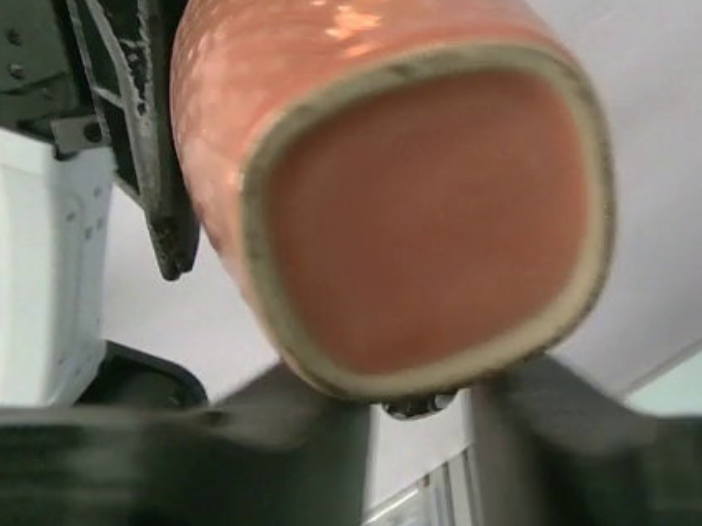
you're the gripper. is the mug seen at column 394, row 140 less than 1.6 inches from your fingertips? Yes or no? no
